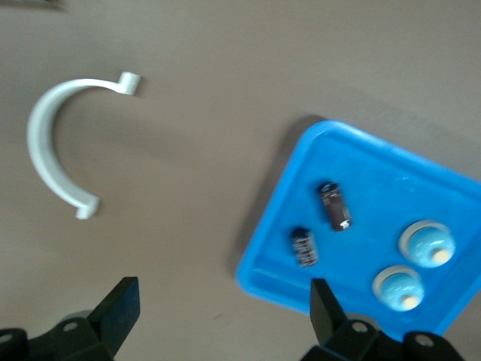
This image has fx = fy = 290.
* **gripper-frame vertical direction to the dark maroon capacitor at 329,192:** Up.
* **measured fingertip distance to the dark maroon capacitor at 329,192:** 23.7 cm.
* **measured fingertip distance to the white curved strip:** 31.6 cm.
